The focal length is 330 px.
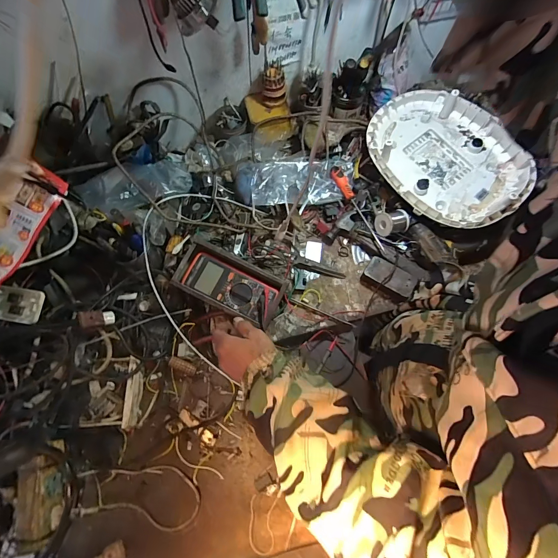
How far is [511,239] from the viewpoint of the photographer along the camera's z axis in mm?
322

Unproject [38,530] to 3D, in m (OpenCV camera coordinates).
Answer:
(-0.318, 0.333, 0.433)

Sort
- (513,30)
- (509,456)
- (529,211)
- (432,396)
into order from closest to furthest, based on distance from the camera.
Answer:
1. (509,456)
2. (513,30)
3. (529,211)
4. (432,396)

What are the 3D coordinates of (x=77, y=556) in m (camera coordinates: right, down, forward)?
(-0.317, 0.436, 0.515)

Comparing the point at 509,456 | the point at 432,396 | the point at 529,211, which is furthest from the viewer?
the point at 432,396

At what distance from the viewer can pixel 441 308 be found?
0.509m

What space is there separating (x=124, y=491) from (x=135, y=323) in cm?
28.6

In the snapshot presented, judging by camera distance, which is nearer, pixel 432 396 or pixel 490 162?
pixel 432 396

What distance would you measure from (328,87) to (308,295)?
1.584 feet

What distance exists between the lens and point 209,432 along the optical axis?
0.599 meters

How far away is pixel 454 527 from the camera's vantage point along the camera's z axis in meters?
0.264

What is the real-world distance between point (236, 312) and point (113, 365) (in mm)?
248

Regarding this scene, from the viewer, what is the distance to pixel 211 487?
22.24 inches

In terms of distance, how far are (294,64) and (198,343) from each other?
0.646 m

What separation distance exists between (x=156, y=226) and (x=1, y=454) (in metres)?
0.418

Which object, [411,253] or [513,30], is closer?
[513,30]

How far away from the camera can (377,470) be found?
329 mm

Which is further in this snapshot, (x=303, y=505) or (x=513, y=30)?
(x=303, y=505)

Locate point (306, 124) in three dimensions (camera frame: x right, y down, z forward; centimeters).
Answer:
(6.4, -35.8, 75.4)

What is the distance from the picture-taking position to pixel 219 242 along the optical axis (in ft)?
2.357

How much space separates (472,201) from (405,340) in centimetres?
36.7

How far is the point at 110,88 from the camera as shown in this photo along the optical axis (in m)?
0.689

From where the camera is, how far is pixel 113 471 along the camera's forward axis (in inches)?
22.19
